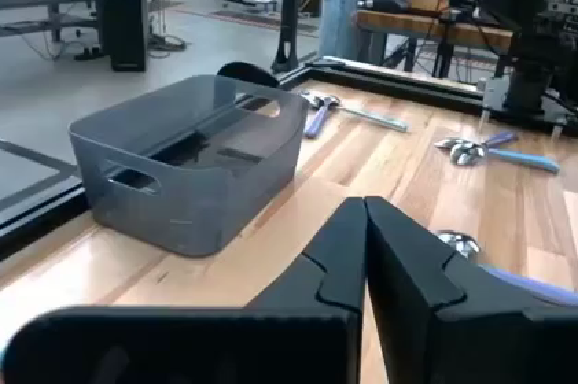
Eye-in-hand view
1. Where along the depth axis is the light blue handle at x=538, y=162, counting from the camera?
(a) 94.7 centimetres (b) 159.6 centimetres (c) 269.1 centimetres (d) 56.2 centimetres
d
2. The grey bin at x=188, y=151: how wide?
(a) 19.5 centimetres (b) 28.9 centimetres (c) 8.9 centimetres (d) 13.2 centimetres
a
